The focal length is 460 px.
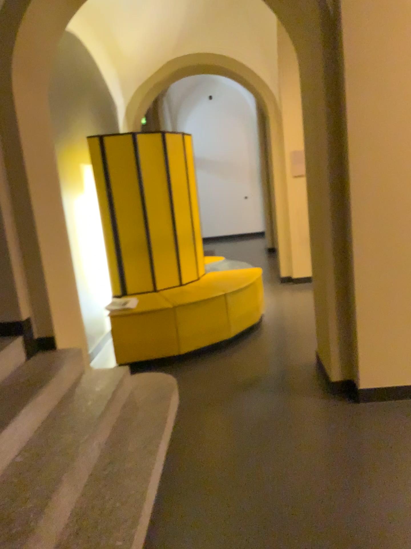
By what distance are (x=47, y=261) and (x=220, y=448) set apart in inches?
63.8

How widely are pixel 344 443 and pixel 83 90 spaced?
3.84 metres

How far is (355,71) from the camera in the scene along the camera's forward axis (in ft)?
8.23

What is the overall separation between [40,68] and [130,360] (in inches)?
87.5

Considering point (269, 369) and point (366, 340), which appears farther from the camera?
point (269, 369)

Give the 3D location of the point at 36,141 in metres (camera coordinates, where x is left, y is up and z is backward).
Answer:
(1.12, 0.85, -3.08)

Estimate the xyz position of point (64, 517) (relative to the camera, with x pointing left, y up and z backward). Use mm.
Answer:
(565, -998, -1854)

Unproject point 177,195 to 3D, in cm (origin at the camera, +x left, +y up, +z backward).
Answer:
(26, 70, -440)

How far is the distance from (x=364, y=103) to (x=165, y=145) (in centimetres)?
217

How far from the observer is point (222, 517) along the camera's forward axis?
2.02m

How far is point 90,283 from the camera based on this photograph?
418 cm

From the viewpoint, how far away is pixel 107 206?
4086 mm

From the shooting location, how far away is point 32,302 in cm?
297

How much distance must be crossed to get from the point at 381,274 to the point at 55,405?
199cm

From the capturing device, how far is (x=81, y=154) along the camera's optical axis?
4324 millimetres

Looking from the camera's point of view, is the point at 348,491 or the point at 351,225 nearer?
the point at 348,491

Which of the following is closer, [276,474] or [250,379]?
[276,474]

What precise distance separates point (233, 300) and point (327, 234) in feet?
4.82

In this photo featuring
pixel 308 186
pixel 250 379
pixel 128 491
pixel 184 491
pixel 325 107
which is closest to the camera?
pixel 128 491

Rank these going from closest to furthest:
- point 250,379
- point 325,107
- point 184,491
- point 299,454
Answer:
point 184,491
point 299,454
point 325,107
point 250,379

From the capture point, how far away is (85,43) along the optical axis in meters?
4.37

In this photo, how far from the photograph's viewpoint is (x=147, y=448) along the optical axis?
2.36 meters

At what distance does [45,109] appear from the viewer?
319cm
